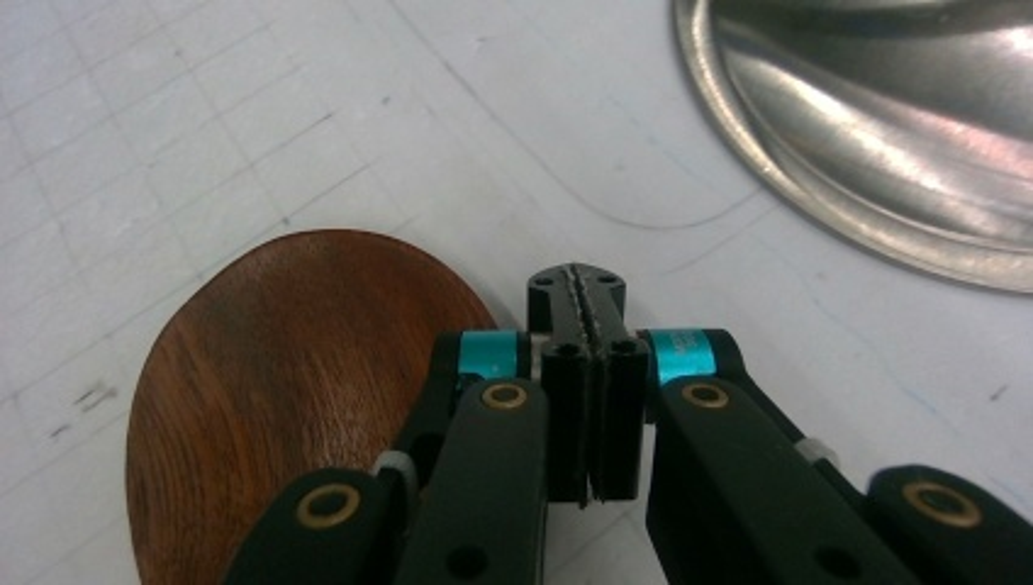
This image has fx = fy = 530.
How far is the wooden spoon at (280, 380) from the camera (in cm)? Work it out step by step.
Actual size ≈ 7.2 cm
Endpoints: (127, 497), (438, 261)
Size in the image = √((438 - 127)² + (497 - 261)²) = 390 px
Depth = focal length × actual size / size in the image = 530 × 7.2 / 390 = 9.8 cm
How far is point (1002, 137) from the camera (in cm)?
11.1
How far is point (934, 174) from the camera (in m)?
0.111
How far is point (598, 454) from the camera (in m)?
0.074
